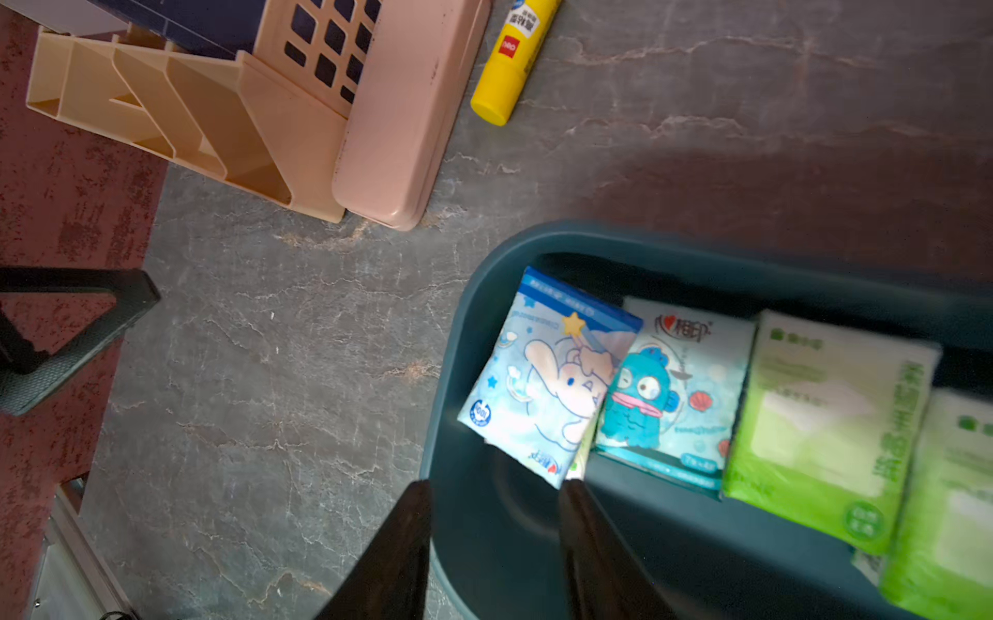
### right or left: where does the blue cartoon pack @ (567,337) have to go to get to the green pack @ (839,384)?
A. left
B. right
B

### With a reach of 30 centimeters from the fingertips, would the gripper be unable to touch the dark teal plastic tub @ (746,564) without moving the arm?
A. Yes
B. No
B

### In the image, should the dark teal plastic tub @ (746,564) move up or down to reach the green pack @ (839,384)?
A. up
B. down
A

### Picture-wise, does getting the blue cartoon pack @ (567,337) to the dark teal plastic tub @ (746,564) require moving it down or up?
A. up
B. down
B

